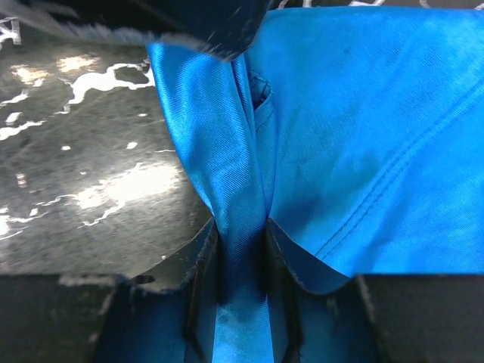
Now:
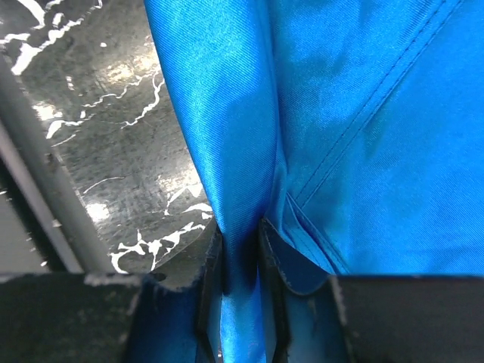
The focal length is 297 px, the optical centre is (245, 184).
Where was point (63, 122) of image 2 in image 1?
[7, 218]
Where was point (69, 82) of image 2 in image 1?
[21, 179]
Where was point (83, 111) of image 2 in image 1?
[34, 209]
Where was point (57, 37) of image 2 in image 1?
[10, 134]
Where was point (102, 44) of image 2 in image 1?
[64, 147]
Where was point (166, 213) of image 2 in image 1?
hidden
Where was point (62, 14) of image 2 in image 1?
[19, 114]
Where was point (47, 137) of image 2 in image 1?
out of view
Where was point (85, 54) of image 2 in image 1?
[42, 155]
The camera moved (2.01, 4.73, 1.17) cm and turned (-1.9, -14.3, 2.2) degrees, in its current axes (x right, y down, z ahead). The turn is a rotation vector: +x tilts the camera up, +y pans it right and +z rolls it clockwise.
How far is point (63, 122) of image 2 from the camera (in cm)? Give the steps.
In image 1: (7, 218)
Lens distortion: small
Without the rotation = (7, 218) rotated by (1.9, 14.3, -2.2) degrees = (112, 210)
Disparity in y = 210 − 122 = 88 px
Pixels from centre = 210 − 184 = 26 px
Depth = (focal length × move down − pixels from centre × move ahead) ÷ disparity = (297 × 4.73 − 26 × 1.17) ÷ 88 = (1404.81 − 30.42) ÷ 88 = 1374.39 ÷ 88 = 15.6 cm
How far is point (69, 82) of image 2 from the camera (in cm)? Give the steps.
In image 1: (21, 179)
Lens distortion: small
Without the rotation = (21, 179) rotated by (1.9, 14.3, -2.2) degrees = (120, 177)
Disparity in y = 177 − 82 = 95 px
Pixels from centre = 177 − 184 = -7 px
Depth = (focal length × move down − pixels from centre × move ahead) ÷ disparity = (297 × 4.73 − (-7) × 1.17) ÷ 95 = (1404.81 − (-8.19)) ÷ 95 = 1413 ÷ 95 = 14.9 cm
